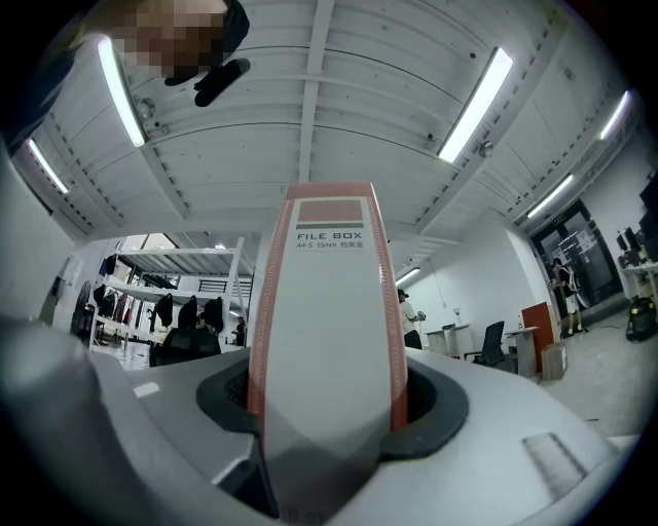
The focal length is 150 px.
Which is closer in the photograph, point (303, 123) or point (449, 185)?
point (303, 123)

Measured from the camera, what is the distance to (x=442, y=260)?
317.6cm

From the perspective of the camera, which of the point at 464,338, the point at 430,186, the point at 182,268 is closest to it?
the point at 182,268

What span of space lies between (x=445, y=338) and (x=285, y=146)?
14.184ft

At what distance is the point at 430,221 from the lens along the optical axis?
221.8 centimetres

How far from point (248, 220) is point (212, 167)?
85.8cm

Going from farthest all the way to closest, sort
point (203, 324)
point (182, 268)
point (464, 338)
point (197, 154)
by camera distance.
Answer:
point (464, 338) → point (182, 268) → point (197, 154) → point (203, 324)

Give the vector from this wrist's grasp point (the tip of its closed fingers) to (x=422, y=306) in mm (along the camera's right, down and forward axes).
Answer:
(2475, 1079, 3581)

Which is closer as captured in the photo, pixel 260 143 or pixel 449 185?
pixel 260 143

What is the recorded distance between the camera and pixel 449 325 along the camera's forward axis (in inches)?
105.00

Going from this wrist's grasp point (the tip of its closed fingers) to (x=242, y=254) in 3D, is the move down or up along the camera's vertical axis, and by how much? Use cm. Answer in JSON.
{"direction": "up", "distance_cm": 14.9}

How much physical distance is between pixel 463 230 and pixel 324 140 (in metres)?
3.15

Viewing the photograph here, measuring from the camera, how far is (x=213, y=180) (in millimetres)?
1622

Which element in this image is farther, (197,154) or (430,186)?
(430,186)

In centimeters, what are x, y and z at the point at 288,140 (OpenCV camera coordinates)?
(-41.5, -128.8, 135.2)

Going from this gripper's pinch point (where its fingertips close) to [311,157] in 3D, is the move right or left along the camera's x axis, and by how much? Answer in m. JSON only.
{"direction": "left", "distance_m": 0.187}

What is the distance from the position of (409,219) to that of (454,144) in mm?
1584

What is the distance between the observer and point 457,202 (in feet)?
6.75

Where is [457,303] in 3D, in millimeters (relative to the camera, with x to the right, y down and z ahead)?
(2710, 841, 2698)

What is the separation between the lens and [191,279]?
622.6cm

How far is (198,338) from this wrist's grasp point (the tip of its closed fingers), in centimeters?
110.4

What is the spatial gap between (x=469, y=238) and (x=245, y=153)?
3989 mm

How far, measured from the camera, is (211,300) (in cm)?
102.7

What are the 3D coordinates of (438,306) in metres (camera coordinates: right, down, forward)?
(2.594, 1.013, 3.174)

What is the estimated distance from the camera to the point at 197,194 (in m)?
1.75

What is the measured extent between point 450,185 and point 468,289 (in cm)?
204.9

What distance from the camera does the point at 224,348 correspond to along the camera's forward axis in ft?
3.22
